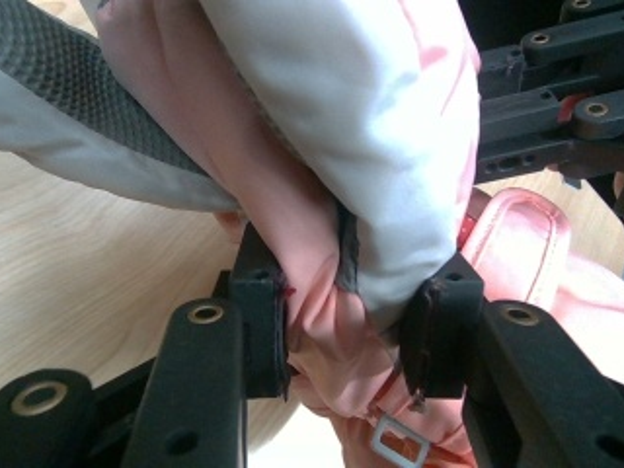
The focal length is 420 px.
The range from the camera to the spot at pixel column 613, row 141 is 10.6 centimetres.
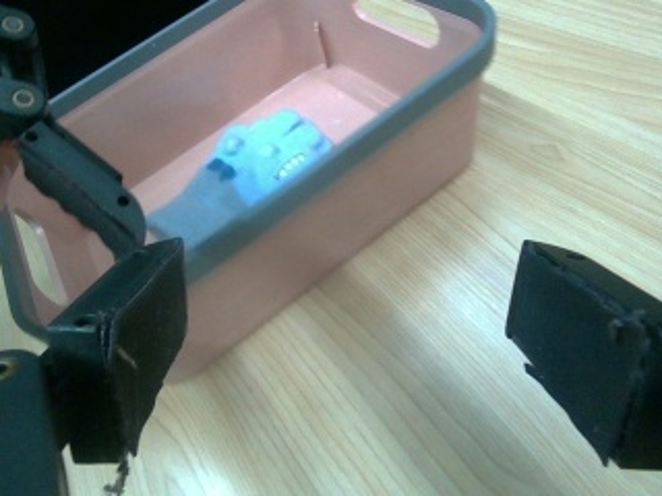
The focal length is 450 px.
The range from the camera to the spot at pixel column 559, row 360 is 8.5 centimetres.
